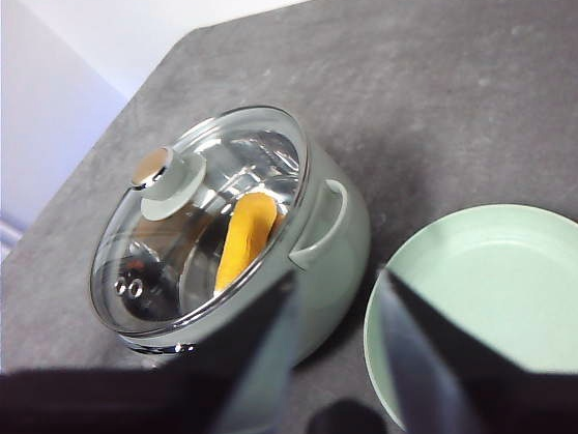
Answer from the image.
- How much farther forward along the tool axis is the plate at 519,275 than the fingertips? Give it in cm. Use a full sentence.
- In the gripper's forward direction, the gap from the tips to the plate at 519,275 measures 20.9 cm.
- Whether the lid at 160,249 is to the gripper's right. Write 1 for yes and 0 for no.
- 0
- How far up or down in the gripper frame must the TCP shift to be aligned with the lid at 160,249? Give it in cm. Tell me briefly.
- Go 16.6 cm down.
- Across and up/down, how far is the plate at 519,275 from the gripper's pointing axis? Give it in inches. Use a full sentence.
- It's 5.7 in right and 5.0 in down in the gripper's frame.
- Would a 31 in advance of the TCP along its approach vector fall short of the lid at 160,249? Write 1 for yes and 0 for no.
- 0
